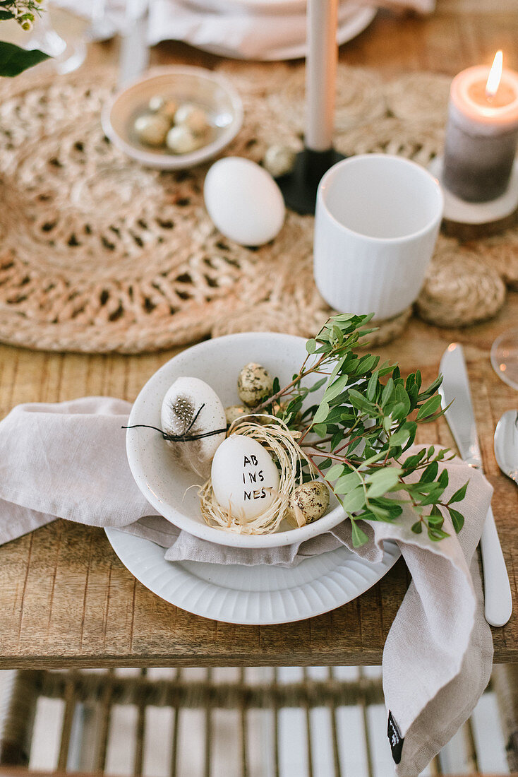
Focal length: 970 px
To grasp the white ceramic mug at (374, 233), the gripper must open about 9 centimeters.
Measured along its longest side, the white standing egg at (193, 422) is about 6 centimeters.
Of the black twine at (180, 436) and the white ceramic mug at (374, 233), the lower depth value goes to the black twine.
In reality, the white standing egg at (193, 422) is 4 centimeters wide.
